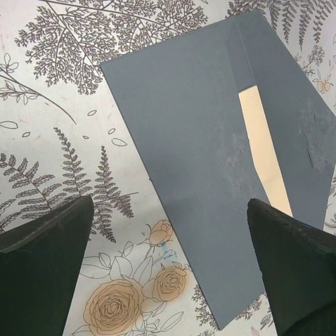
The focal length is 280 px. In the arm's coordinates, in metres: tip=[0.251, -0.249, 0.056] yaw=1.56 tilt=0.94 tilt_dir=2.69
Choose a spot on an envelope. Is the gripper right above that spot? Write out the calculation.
Envelope: at (191, 175)
Going straight down, the gripper lands at: (142, 195)
Offset right in the picture ≈ 0.037 m
Offset up in the picture ≈ 0.012 m
Picture right, in the arm's axes = (cos(yaw), sin(yaw)) = (cos(1.56), sin(1.56)) = (0.011, 1.000)
Picture up, in the arm's axes = (-sin(yaw), cos(yaw)) = (-1.000, 0.011)
Move = offset right × picture right + offset up × picture up = 0.037 × (0.011, 1.000) + 0.012 × (-1.000, 0.011) = (-0.012, 0.037) m
Target = tip + move = (0.251, -0.249) + (-0.012, 0.037) = (0.239, -0.212) m
Length of the move = √((-0.012)² + 0.037²) = 0.039 m
Lined up (within 0.02 m)? 0.039 ≥ 0.02, so no
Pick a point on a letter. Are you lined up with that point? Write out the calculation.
Letter: at (265, 155)
Going straight down, the gripper lands at: (142, 195)
Offset right in the picture ≈ 0.106 m
Offset up in the picture ≈ 0.027 m
Picture right, in the arm's axes = (cos(yaw), sin(yaw)) = (cos(1.56), sin(1.56)) = (0.011, 1.000)
Picture up, in the arm's axes = (-sin(yaw), cos(yaw)) = (-1.000, 0.011)
Move = offset right × picture right + offset up × picture up = 0.106 × (0.011, 1.000) + 0.027 × (-1.000, 0.011) = (-0.026, 0.106) m
Target = tip + move = (0.251, -0.249) + (-0.026, 0.106) = (0.225, -0.143) m
Length of the move = √((-0.026)² + 0.106²) = 0.109 m
Lined up (within 0.02 m)? 0.109 ≥ 0.02, so no
